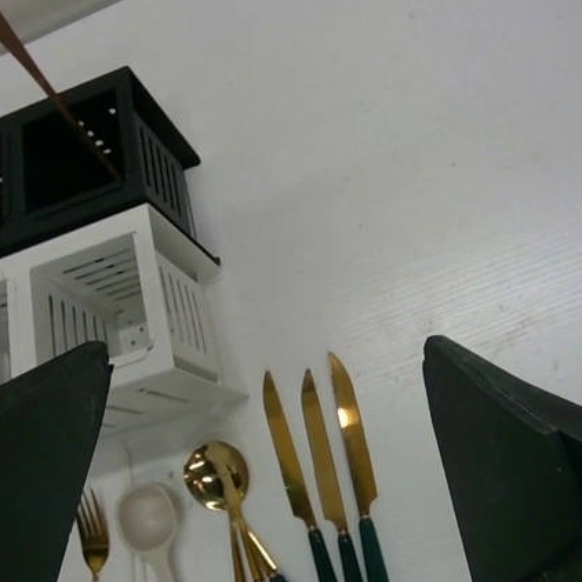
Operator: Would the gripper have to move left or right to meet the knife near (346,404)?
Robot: right
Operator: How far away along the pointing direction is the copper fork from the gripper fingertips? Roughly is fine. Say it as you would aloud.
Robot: five centimetres
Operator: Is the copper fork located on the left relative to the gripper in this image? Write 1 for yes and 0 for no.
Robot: 1
